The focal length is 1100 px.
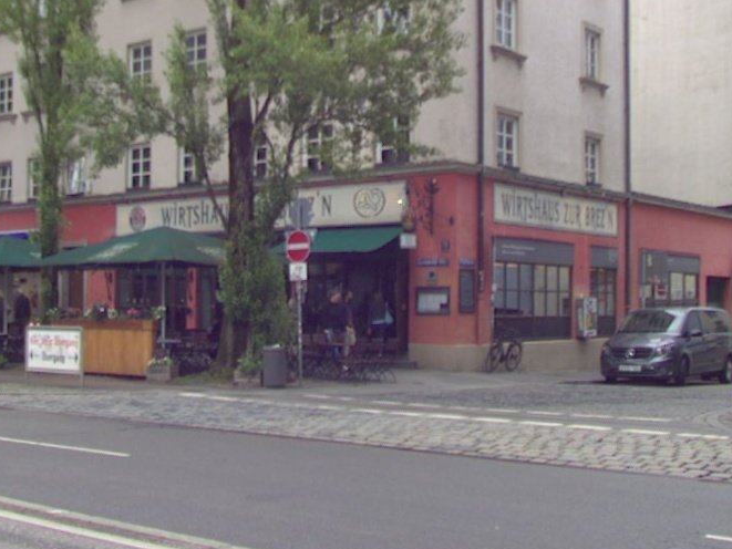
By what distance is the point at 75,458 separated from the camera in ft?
35.3

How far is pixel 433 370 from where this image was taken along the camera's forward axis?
25850mm

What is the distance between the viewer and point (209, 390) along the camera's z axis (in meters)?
20.3

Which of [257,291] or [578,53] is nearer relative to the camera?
[257,291]

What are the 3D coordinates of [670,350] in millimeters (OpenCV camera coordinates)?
(6921, 1686, 25943)

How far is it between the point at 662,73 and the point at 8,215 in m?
24.4

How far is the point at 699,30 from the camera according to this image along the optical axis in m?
41.5

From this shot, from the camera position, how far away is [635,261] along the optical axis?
33616 millimetres

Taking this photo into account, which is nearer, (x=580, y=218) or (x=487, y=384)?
(x=487, y=384)

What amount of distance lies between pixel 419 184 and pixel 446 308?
2939 millimetres

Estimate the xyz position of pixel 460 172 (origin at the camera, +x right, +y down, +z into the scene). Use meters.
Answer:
(2.14, -2.30, 25.86)

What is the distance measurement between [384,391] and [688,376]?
338 inches

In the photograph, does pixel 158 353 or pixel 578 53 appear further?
pixel 578 53

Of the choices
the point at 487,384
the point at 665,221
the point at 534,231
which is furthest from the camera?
the point at 665,221

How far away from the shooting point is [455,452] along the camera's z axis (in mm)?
12228

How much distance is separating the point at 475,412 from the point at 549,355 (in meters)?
12.9

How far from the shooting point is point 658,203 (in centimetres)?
3478

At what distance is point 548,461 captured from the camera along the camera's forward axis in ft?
37.8

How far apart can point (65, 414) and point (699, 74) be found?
31.6 m

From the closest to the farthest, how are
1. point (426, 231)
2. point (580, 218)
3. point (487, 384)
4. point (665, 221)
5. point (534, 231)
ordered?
point (487, 384) → point (426, 231) → point (534, 231) → point (580, 218) → point (665, 221)

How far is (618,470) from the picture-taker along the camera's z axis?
10.9 metres

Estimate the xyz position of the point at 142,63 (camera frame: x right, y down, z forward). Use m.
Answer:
(-6.70, -6.13, 32.61)

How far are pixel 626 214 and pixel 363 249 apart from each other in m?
10.6
